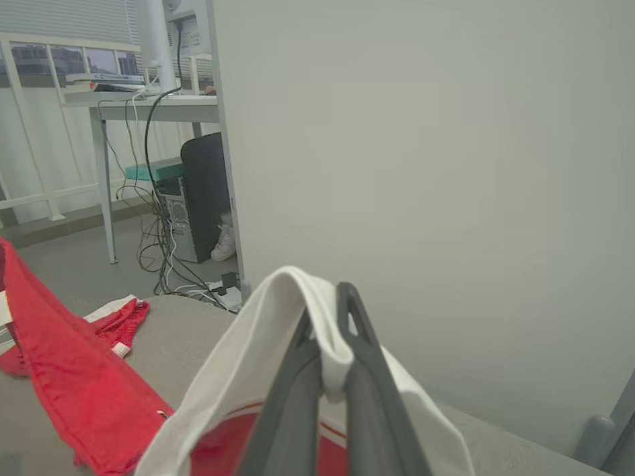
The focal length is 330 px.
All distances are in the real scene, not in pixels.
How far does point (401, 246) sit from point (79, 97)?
1288 millimetres

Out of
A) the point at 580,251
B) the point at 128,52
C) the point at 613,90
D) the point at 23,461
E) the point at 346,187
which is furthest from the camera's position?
the point at 128,52

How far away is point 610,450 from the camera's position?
559 mm

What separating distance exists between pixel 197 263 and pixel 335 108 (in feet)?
3.577

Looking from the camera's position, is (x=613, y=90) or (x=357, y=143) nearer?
(x=613, y=90)

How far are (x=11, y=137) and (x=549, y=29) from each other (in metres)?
2.330

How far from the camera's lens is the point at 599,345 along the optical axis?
52.9 centimetres

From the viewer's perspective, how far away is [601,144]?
17.77 inches

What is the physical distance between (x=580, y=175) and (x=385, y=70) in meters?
0.358

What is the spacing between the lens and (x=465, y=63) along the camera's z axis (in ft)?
1.677

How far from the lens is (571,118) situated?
18.15 inches

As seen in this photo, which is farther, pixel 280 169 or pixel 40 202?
pixel 40 202

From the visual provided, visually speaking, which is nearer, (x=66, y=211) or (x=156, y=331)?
(x=156, y=331)

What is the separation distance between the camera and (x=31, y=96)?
1.754 meters

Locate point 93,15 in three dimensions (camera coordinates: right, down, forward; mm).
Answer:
(-1218, -1212, 1794)

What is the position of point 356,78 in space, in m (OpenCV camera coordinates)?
(0.072, -0.298, 0.616)

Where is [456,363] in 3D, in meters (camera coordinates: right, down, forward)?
(0.294, 0.266, 0.692)

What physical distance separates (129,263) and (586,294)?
1779 millimetres

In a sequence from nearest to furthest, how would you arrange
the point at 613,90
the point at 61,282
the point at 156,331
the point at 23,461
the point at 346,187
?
the point at 23,461
the point at 613,90
the point at 156,331
the point at 346,187
the point at 61,282

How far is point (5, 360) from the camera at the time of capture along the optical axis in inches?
19.76

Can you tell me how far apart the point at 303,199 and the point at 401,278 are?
0.936 feet

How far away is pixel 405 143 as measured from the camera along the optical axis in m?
0.606

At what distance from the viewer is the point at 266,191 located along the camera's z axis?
2.762ft
